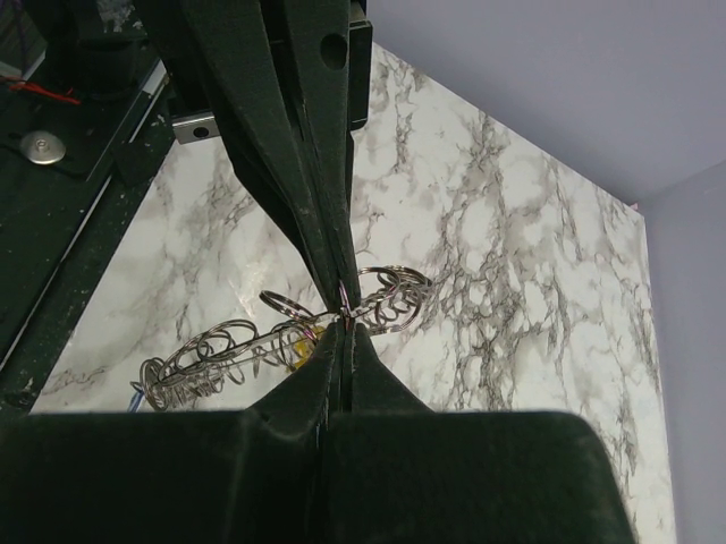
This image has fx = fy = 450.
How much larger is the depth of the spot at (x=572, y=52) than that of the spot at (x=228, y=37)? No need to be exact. 47cm
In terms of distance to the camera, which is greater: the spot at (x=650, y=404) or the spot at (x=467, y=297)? The spot at (x=650, y=404)
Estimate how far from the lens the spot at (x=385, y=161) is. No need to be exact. 53cm
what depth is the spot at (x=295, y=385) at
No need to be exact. 9cm
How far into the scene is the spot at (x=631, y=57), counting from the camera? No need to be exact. 58cm
